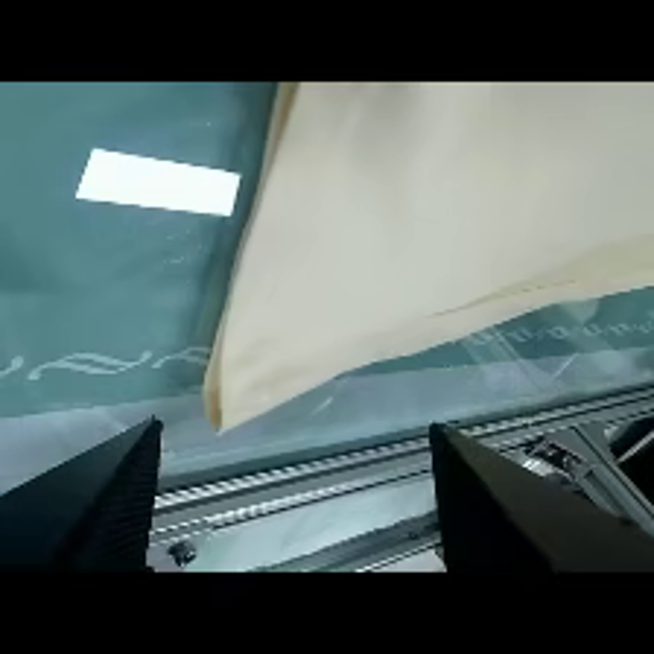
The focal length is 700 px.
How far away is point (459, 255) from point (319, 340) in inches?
2.38

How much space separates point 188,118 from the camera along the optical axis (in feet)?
0.506

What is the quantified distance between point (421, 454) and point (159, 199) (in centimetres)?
27.2

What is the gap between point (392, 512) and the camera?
467 millimetres

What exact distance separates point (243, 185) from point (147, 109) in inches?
1.41

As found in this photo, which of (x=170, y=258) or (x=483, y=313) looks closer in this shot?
(x=170, y=258)

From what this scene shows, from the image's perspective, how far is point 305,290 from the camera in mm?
223

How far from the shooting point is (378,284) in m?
0.243

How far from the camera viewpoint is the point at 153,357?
211mm

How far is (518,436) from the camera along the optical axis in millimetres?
448

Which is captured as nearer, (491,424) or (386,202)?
(386,202)

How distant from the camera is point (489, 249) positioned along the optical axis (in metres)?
0.265

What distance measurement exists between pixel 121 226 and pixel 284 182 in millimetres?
44

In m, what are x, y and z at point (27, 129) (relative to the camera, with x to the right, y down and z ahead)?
(-0.055, -0.041, 0.138)

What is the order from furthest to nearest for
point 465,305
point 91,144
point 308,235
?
1. point 465,305
2. point 308,235
3. point 91,144

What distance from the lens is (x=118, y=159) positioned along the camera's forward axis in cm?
15.3

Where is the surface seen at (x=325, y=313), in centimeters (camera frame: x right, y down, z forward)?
(0.7, -0.8, 24.0)

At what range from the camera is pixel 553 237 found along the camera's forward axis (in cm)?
28.6

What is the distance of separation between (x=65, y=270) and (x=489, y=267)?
0.169 meters

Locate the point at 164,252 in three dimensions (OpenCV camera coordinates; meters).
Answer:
(-0.036, -0.022, 0.181)

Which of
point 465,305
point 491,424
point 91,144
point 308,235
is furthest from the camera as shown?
point 491,424

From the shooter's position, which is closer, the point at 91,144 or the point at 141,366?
the point at 91,144
